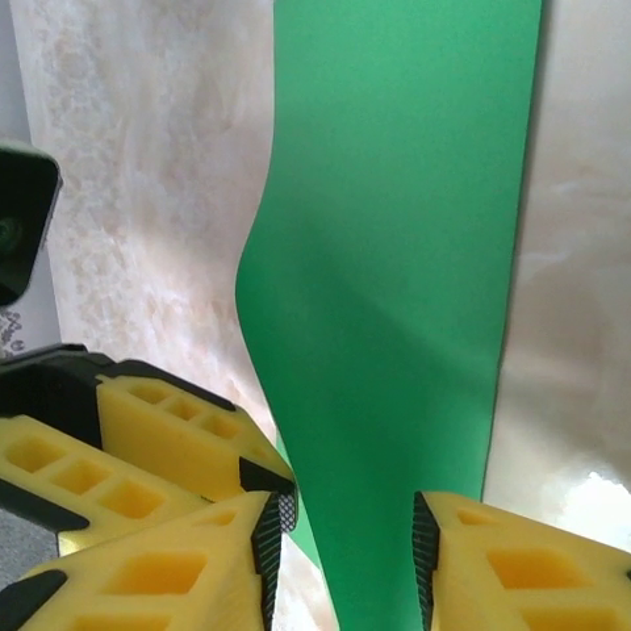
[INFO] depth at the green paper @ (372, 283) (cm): 14.0
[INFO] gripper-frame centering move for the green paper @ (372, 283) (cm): right 0.7, up 2.1
